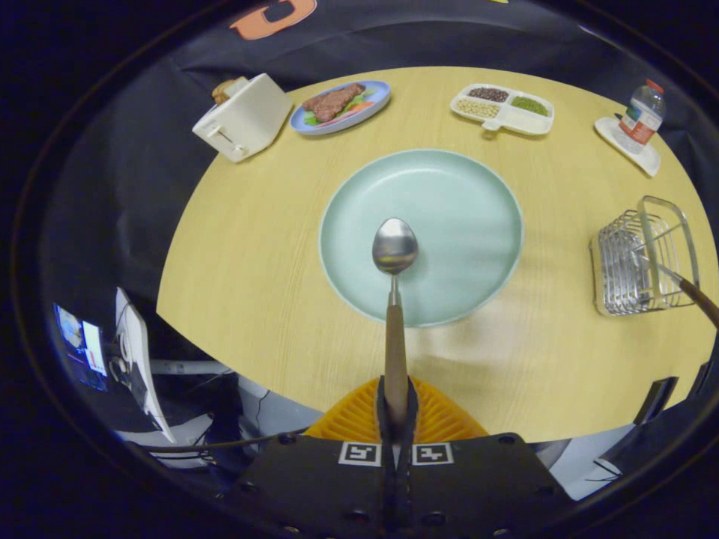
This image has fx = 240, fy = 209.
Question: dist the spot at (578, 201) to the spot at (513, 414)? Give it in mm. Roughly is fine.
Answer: Roughly 274 mm

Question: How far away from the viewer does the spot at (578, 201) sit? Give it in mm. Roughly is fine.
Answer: Roughly 177 mm

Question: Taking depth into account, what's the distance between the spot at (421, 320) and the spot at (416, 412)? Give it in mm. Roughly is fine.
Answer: Roughly 107 mm

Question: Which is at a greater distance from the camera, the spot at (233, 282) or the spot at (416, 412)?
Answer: The spot at (233, 282)

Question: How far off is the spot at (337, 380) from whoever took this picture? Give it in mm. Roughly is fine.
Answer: Roughly 218 mm

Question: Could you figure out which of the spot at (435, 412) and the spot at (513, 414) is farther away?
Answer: The spot at (513, 414)

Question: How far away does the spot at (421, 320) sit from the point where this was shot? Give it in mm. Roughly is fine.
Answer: Roughly 189 mm

